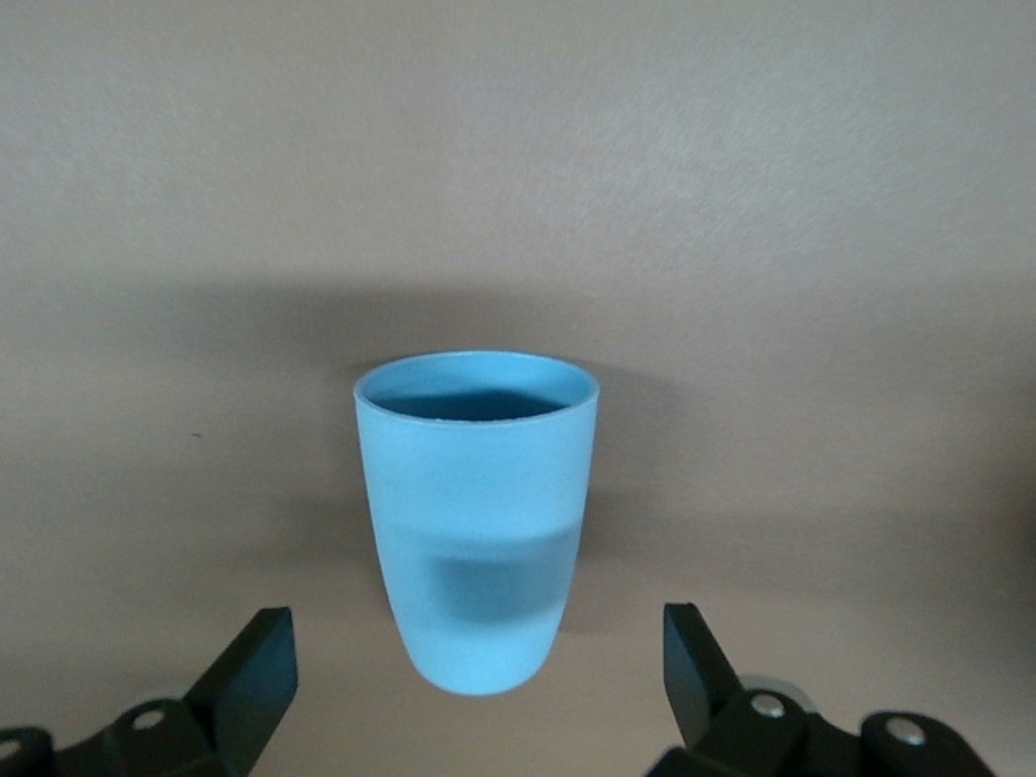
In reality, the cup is 73 millimetres wide.
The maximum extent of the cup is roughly 126 millimetres.
